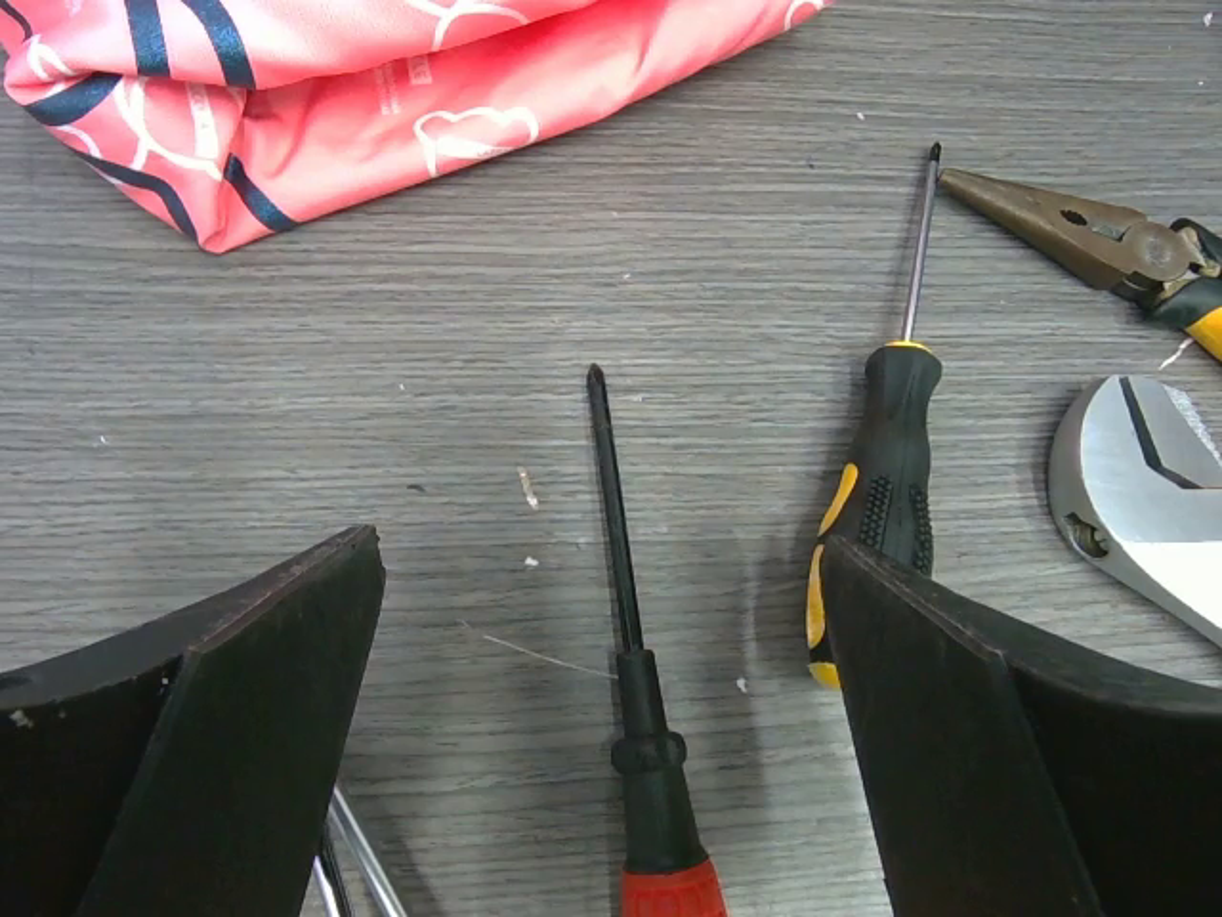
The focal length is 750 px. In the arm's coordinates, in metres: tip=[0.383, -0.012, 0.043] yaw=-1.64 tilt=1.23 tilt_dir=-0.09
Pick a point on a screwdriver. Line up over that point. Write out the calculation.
Screwdriver: at (631, 650)
Where the gripper would land: (593, 573)
Error right in the image ≈ 0.008 m
Error up in the image ≈ -0.017 m
Image right, in the arm's axes = (cos(yaw), sin(yaw)) = (cos(-1.64), sin(-1.64)) = (-0.069, -0.998)
Image up, in the arm's axes = (-sin(yaw), cos(yaw)) = (0.998, -0.069)
Move = error right × image right + error up × image up = 0.008 × (-0.069, -0.998) + (-0.017) × (0.998, -0.069) = (-0.018, -0.007) m
Target = tip + move = (0.383, -0.012) + (-0.018, -0.007) = (0.365, -0.019) m
Length of the move = √((-0.018)² + (-0.007)²) = 0.019 m
Already lined up (within 0.02 m)? 0.019 < 0.02, so yes
